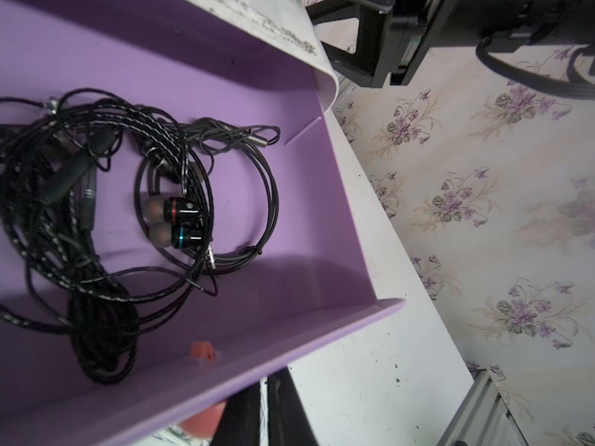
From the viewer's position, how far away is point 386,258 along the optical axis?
1.828ft

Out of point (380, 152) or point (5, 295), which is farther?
point (380, 152)

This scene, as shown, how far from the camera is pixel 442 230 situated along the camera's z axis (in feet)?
2.14

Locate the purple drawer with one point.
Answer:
[337, 215]

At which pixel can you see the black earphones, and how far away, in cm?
(187, 212), 11.6 cm

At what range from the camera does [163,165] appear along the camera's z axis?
0.12 m

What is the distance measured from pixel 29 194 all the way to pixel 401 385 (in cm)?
47.8

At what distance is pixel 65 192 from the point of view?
3.10 inches

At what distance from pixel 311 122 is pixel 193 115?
2.93 inches

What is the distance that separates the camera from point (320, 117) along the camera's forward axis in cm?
16.8

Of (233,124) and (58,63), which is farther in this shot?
(233,124)

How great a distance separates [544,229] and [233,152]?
0.63 m

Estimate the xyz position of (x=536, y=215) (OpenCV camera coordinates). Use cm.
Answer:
(44.2, -1.5, 55.0)

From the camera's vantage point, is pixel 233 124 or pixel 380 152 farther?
pixel 380 152

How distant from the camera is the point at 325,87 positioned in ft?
0.54

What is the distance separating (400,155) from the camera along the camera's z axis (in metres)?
0.70

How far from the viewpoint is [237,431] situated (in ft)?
0.20

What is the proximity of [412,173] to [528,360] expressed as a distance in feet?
1.36

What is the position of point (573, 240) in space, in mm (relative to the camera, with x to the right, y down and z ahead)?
(476, 28, 521)
